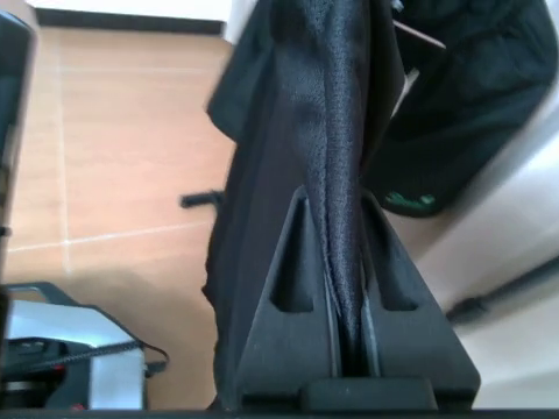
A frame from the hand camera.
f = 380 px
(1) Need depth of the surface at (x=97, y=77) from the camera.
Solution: about 144.5cm
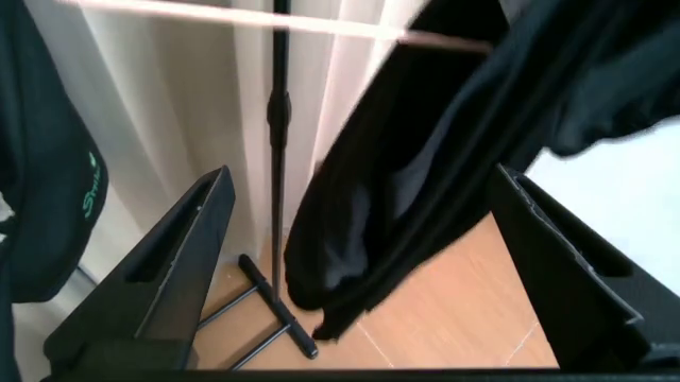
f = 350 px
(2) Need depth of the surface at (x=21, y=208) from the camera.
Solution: about 35.1cm
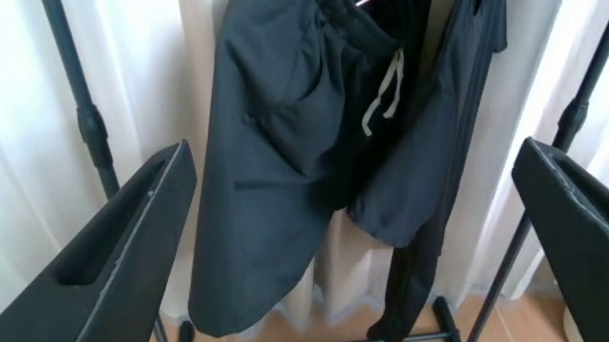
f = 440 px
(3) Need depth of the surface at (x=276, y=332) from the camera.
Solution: about 127.4cm
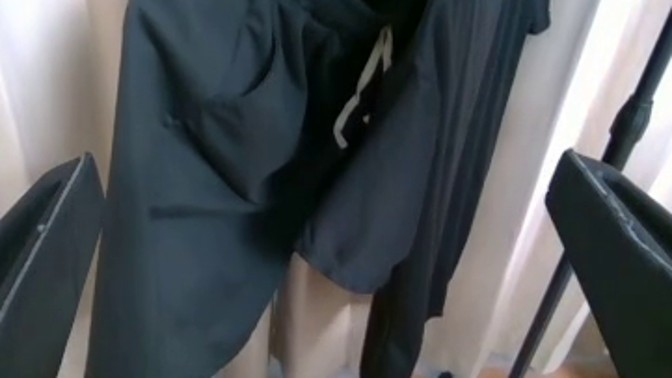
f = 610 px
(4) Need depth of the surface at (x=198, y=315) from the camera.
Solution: about 62.9cm
